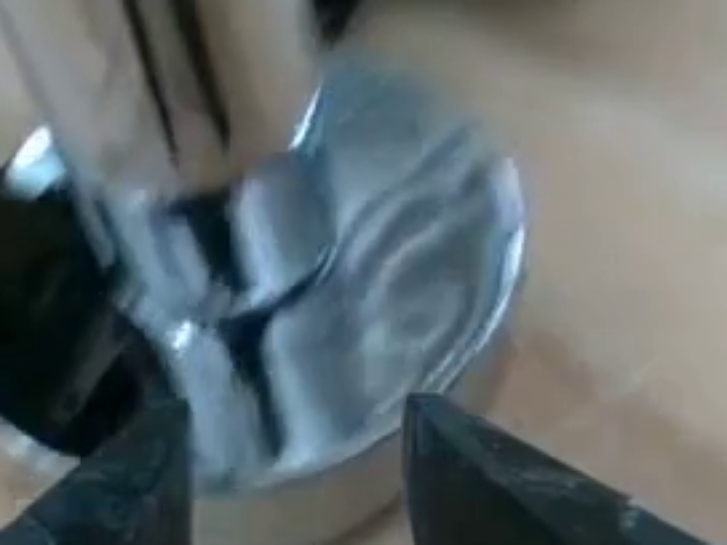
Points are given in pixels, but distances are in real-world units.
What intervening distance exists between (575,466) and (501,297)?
0.090ft

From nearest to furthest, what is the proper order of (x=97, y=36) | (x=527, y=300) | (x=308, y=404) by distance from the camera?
1. (x=97, y=36)
2. (x=308, y=404)
3. (x=527, y=300)

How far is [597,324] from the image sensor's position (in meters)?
0.149

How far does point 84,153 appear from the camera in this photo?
4.40 inches

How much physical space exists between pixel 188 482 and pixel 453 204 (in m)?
0.072

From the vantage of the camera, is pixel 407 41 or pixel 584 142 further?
pixel 407 41

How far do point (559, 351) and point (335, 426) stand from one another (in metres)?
0.043

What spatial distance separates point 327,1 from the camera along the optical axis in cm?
20.6

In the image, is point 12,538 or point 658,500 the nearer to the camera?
point 12,538

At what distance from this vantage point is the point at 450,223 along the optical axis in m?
0.142

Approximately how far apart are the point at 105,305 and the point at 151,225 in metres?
0.025

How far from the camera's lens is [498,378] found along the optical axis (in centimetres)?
14.3

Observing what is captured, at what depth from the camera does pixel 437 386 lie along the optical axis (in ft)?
0.423

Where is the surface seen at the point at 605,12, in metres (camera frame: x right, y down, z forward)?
(0.049, -0.054, 0.192)

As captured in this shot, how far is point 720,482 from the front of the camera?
13.1 centimetres

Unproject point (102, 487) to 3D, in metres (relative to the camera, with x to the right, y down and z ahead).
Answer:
(-0.023, 0.019, 0.075)

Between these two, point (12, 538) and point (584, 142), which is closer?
point (12, 538)

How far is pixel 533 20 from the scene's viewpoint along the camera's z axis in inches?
7.66

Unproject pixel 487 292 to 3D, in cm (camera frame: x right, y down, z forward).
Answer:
(1.8, 0.3, 13.6)

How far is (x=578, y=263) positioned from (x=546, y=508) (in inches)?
3.39

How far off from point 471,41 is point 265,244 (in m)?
0.089

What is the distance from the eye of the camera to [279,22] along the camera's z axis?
0.106 meters

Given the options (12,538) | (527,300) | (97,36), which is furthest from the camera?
(527,300)
